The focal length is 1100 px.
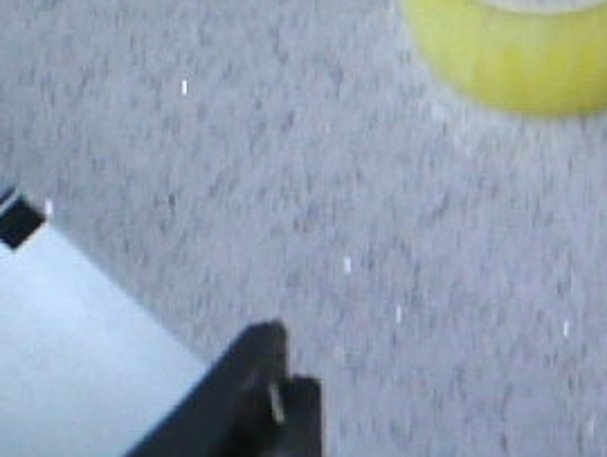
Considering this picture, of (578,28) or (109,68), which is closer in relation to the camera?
(578,28)

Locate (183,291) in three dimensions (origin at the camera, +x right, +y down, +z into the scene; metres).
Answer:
(-0.038, 0.020, 0.374)

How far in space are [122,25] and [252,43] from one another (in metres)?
0.05

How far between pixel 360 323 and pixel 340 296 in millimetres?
12

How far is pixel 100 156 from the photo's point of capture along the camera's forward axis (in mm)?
402

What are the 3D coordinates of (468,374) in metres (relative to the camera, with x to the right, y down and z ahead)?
(0.050, 0.044, 0.342)

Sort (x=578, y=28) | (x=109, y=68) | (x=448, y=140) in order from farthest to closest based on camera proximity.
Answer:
(x=109, y=68) > (x=448, y=140) > (x=578, y=28)

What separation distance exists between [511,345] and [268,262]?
0.277 feet

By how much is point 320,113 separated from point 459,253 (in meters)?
0.07

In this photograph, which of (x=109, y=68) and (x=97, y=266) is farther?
(x=109, y=68)

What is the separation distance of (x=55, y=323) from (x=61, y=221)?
979mm

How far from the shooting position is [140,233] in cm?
38.6

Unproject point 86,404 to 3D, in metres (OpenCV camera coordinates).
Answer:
(-0.232, 0.187, 1.298)

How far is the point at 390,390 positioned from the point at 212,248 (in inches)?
3.06

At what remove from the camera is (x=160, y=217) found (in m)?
0.39

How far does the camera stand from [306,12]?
40.8 cm

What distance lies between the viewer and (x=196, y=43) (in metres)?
0.41

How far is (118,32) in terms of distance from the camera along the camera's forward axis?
42.2cm

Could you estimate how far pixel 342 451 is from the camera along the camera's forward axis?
34.2 cm

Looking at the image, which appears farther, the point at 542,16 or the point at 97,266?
the point at 97,266

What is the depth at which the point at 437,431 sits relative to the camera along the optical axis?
33.7cm

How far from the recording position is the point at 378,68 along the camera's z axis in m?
0.39

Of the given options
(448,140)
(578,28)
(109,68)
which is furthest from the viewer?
(109,68)
